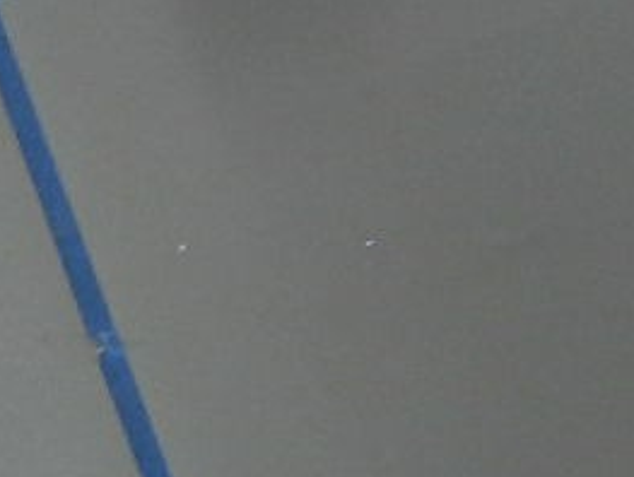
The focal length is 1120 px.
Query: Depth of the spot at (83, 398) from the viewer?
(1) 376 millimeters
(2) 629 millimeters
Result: 1
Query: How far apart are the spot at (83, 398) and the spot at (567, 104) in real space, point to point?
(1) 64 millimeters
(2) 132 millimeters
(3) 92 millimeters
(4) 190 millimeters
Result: 4
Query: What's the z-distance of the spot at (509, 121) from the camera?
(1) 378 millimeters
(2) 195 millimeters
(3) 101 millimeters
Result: 1
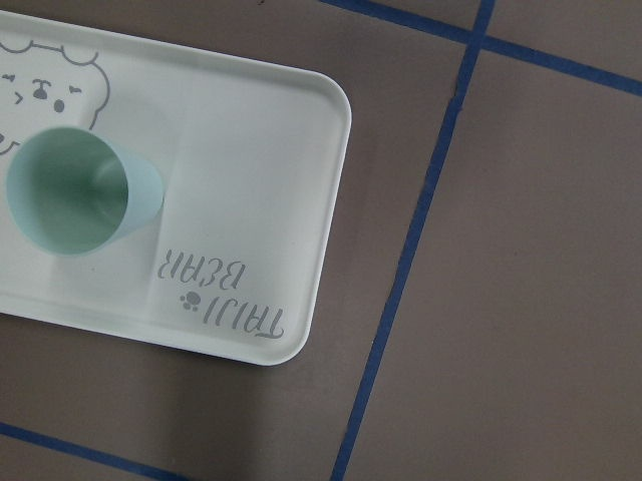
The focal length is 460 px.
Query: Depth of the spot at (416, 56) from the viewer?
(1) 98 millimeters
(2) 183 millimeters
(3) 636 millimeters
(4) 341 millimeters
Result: 4
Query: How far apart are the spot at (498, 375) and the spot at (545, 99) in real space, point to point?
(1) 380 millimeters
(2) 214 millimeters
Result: 2
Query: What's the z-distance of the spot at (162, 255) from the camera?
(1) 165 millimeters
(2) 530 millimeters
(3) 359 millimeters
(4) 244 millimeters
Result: 3
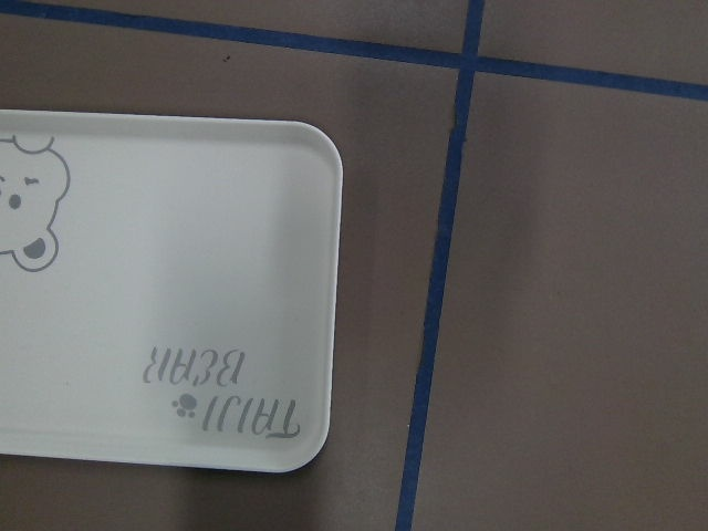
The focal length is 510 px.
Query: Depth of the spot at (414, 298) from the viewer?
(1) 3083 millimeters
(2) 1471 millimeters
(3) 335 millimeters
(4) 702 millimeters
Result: 3
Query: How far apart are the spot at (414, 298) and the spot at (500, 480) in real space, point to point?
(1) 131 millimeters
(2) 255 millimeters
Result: 1
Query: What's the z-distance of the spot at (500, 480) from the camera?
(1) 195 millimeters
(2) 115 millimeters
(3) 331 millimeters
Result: 3
